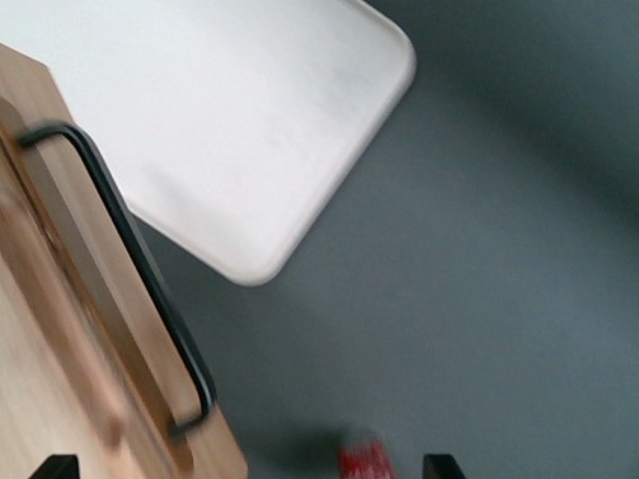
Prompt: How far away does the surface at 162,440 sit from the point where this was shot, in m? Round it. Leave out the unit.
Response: 0.27

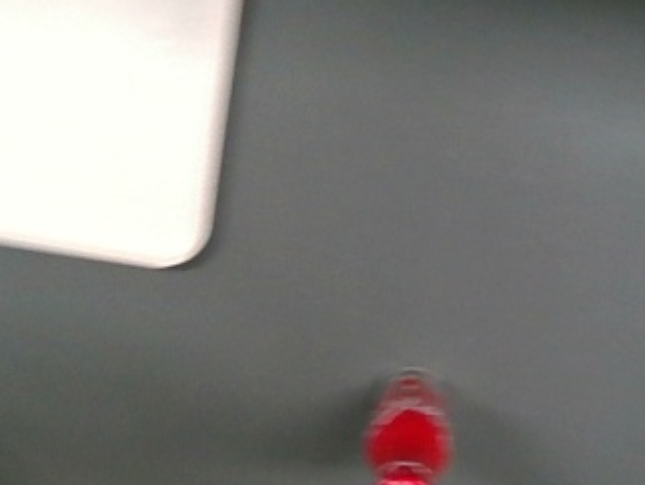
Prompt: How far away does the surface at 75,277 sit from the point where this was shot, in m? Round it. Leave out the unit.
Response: 0.63

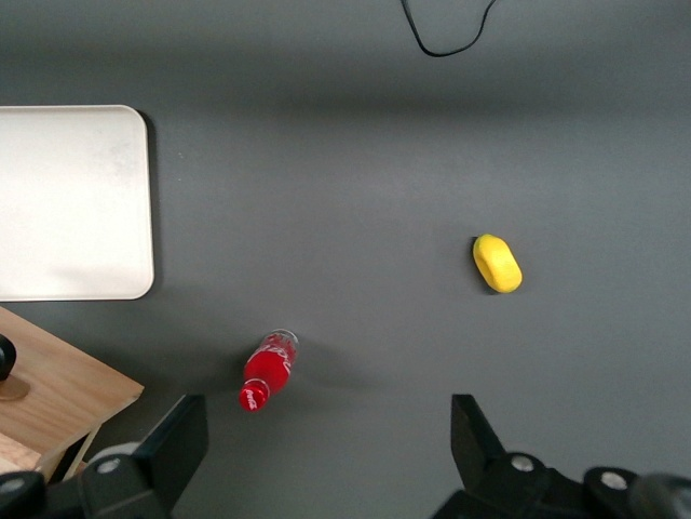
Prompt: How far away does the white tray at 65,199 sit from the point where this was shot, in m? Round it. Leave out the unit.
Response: 0.58

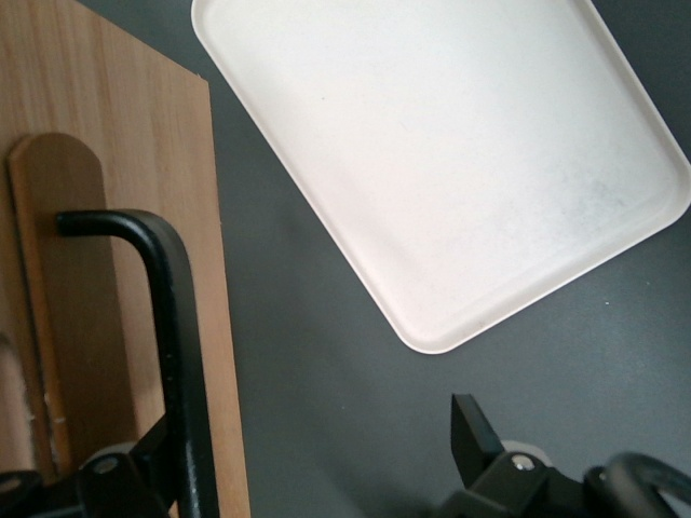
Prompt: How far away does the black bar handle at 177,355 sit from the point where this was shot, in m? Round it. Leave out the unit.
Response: 0.11

